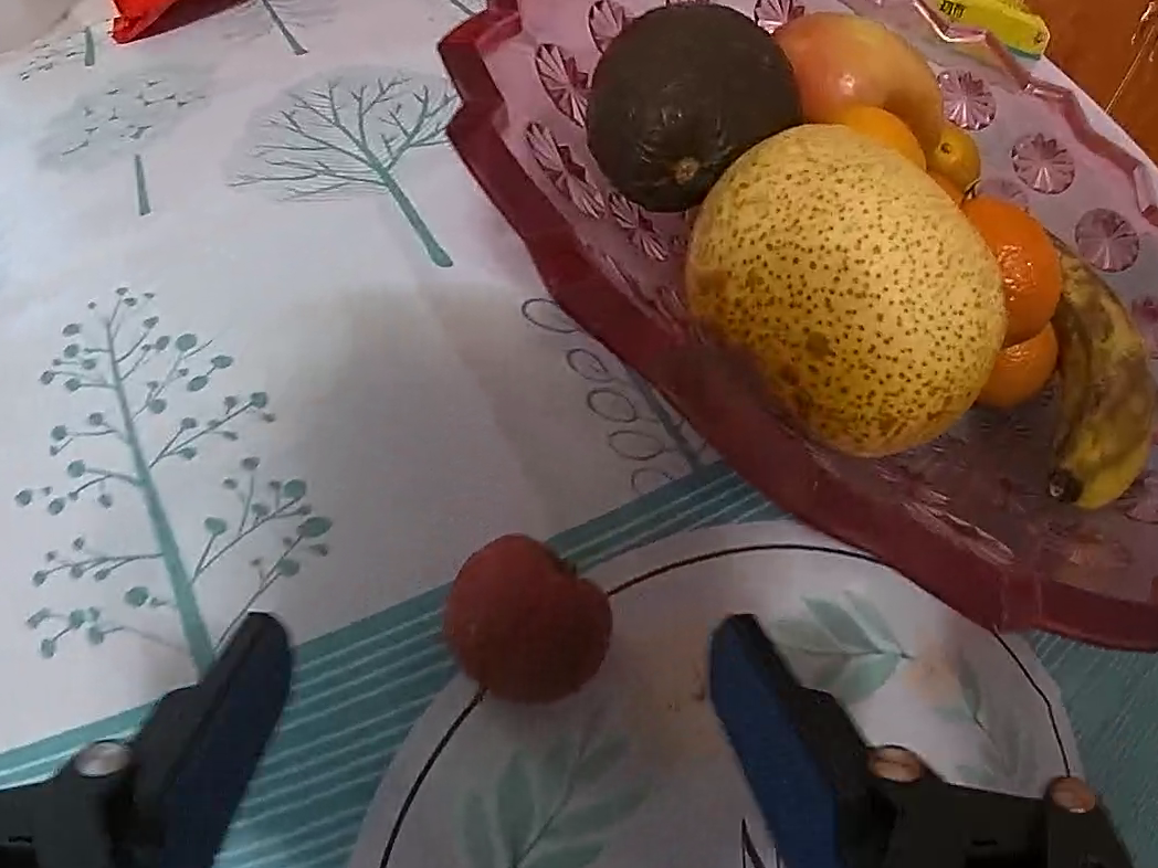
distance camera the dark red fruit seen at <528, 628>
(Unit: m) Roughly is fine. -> That's 0.12 m.
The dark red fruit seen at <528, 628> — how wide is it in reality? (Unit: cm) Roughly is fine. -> roughly 3 cm
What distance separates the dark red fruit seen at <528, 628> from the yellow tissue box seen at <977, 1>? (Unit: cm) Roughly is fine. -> roughly 47 cm
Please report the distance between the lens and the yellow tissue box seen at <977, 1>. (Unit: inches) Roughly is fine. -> About 11 in.
